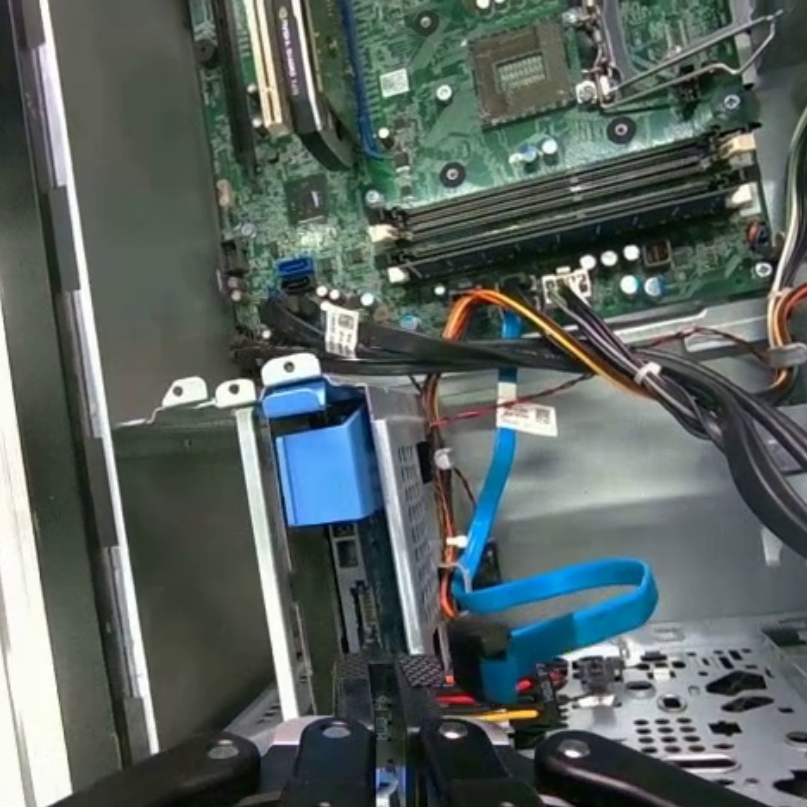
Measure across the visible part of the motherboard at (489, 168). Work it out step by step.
Actual span ≈ 25.0 cm
Edge pixels: (214, 168), (756, 168)
Apparent span = 756 − 214 = 542 px
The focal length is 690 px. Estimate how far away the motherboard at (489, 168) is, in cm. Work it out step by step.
Depth = focal length × actual span ÷ apparent span = 690 × 25.0 ÷ 542 = 31.8 cm
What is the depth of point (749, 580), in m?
0.303
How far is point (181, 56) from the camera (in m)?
0.350
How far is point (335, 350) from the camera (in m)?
0.272
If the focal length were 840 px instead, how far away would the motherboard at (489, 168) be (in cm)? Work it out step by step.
Depth = focal length × actual span ÷ apparent span = 840 × 25.0 ÷ 542 = 38.7 cm
